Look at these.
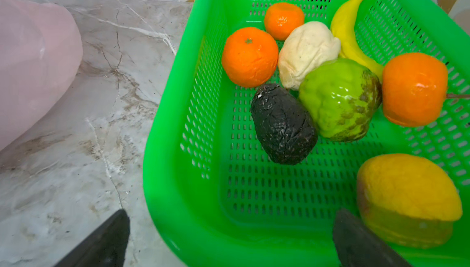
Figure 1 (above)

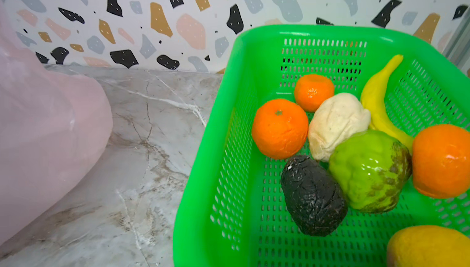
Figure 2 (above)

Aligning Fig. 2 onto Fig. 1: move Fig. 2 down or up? up
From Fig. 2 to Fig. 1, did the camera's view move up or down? down
